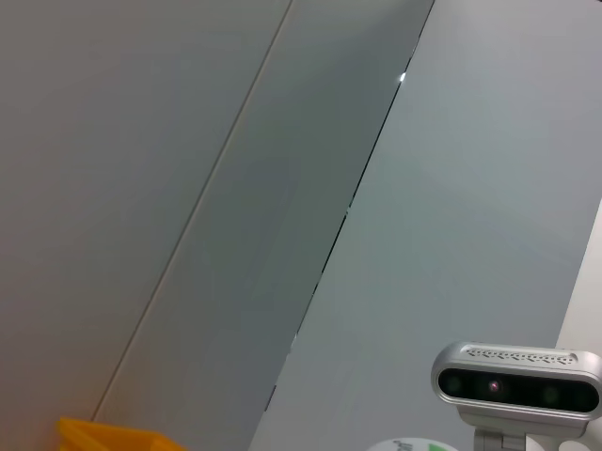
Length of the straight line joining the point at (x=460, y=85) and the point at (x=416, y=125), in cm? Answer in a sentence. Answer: distance from the point at (x=460, y=85) to the point at (x=416, y=125) is roughly 10.9 cm
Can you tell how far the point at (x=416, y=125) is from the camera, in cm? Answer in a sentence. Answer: From where the picture was taken, the point at (x=416, y=125) is about 104.5 cm away.
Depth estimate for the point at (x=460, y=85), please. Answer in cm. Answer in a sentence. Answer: From the lens, the point at (x=460, y=85) is about 105.2 cm away.
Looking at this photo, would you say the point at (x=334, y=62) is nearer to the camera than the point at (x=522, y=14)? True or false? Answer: true
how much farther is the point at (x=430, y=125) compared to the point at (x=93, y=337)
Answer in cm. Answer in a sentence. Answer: Behind the point at (x=93, y=337), at a greater camera distance, sits the point at (x=430, y=125), by 48.8 cm.
